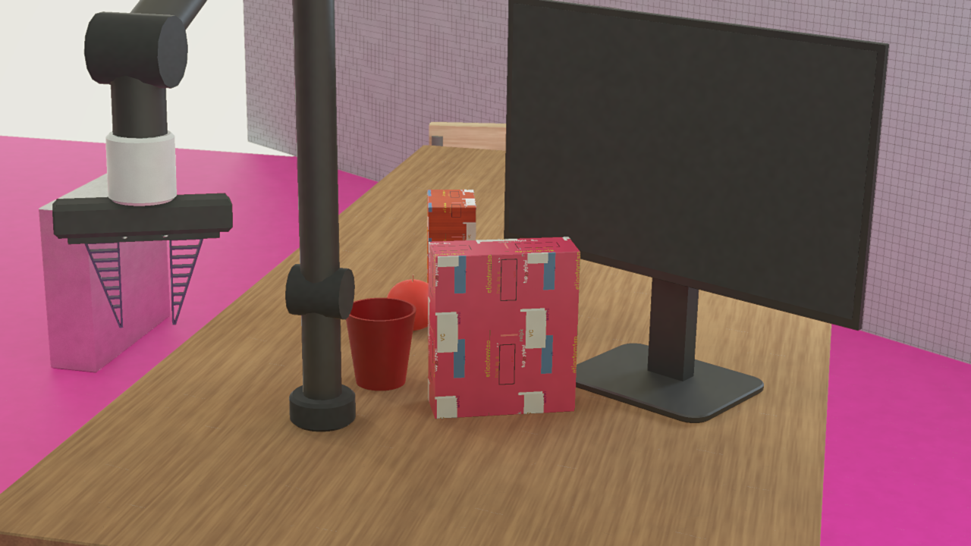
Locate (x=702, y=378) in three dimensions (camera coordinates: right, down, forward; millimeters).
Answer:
(277, 135, 1959)

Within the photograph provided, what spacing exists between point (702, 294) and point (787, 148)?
0.579 metres

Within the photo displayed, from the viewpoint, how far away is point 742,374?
6.483 feet

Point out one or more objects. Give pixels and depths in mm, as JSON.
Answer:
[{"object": "monitor", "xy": [694, 175], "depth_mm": 1854}, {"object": "cup", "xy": [381, 341], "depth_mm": 1899}]

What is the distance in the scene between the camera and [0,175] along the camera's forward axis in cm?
650.7

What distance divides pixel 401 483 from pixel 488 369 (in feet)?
0.723

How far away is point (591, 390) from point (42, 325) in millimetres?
3192

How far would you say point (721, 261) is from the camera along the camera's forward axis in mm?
1857

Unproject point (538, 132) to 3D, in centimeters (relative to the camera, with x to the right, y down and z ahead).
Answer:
(6.9, -18.4, 200.1)

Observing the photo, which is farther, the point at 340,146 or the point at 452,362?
the point at 340,146

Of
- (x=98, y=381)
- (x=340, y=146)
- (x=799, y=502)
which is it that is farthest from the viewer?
(x=340, y=146)

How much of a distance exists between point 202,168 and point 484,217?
417.1 cm

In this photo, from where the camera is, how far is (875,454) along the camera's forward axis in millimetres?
3927

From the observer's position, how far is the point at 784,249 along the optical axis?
179.5cm

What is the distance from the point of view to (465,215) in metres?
2.159

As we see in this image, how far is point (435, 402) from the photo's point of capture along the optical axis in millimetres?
1841

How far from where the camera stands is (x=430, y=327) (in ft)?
6.085

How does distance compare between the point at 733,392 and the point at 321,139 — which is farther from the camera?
the point at 733,392
